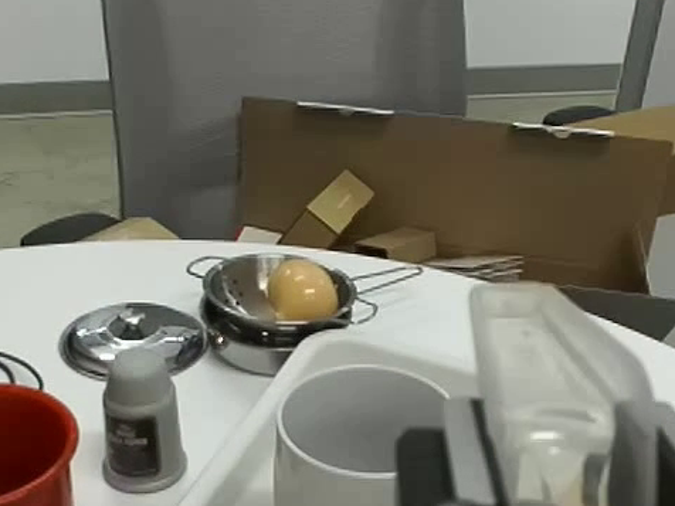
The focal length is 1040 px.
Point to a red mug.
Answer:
[19, 471]

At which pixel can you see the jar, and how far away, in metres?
(552, 372), 0.166 metres

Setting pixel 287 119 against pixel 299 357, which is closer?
pixel 299 357

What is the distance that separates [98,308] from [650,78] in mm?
1078

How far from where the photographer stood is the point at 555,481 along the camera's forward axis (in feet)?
0.484

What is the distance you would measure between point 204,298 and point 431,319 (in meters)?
0.159

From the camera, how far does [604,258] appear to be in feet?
3.657

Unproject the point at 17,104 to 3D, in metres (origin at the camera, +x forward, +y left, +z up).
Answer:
(2.982, 0.892, 0.410)

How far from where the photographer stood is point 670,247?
203.4cm

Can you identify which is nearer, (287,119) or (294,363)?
(294,363)

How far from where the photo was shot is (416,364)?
62.9 centimetres

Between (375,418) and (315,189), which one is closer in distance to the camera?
(375,418)

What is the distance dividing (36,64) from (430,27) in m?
1.942

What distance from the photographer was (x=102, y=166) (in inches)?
113.22

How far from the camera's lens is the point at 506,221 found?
3.667 feet

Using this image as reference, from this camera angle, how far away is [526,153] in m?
1.080

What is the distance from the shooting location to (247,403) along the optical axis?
640 mm

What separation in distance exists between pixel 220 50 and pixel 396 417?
0.743m

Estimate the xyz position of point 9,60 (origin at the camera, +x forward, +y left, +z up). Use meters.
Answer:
(2.935, 0.897, 0.522)
